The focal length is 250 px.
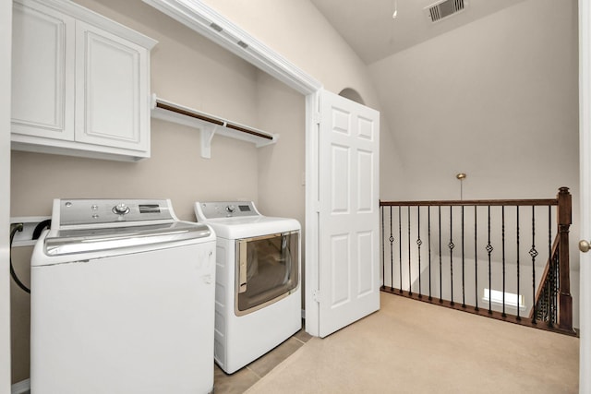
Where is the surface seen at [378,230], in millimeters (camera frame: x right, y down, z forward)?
(814, 328, 2502)

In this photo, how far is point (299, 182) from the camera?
2.40 m

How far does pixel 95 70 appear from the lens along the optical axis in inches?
56.6

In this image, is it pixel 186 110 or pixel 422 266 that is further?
pixel 422 266

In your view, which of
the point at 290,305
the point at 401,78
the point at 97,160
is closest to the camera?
the point at 97,160

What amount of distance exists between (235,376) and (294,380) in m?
0.38

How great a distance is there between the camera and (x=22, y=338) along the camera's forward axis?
1.36m

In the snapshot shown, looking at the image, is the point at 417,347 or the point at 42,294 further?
the point at 417,347

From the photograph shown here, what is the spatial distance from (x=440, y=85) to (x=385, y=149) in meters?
1.04

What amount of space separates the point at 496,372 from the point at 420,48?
2999 mm

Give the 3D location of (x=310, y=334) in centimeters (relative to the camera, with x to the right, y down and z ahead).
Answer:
(12, 112, 207)

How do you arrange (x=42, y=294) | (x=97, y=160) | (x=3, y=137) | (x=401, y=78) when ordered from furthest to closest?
(x=401, y=78) > (x=97, y=160) > (x=42, y=294) > (x=3, y=137)

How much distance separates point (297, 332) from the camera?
2.11m

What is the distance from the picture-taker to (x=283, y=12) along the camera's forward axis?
6.02ft

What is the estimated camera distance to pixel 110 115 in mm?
1499

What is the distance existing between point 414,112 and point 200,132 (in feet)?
9.08

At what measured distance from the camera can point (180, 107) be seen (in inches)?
74.1

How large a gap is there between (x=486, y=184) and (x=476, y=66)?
1.69 metres

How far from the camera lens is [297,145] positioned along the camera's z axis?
2.43 metres

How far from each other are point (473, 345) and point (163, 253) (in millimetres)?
2228

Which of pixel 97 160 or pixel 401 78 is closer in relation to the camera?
pixel 97 160

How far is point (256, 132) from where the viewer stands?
7.98ft

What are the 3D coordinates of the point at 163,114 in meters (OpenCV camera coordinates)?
(-1.02, -0.64, 1.96)
